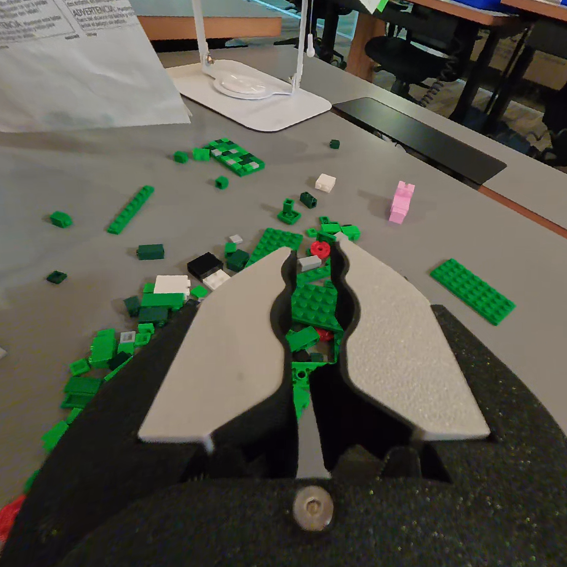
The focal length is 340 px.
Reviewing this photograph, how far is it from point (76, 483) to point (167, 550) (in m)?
0.023

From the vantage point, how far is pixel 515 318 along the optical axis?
9.84 inches

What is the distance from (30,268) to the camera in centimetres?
24.7

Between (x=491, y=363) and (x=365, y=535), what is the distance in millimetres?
48

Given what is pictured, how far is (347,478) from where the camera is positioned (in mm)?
165

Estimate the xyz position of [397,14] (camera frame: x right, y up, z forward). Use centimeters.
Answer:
(55.9, 128.7, 153.4)

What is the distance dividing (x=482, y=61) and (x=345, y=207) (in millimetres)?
1850

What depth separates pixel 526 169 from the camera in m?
0.431

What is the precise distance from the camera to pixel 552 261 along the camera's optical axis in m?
0.301

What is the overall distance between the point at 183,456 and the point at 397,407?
41 millimetres

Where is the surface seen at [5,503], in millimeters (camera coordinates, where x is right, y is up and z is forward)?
(-114, -92, 160)

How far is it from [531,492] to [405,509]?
0.023m

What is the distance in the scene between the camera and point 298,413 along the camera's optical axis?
0.185 m

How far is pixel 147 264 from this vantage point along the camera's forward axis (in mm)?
257

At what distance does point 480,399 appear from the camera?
6.6 centimetres

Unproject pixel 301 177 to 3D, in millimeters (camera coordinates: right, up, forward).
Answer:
(24, 113, 358)

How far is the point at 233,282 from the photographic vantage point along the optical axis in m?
0.107
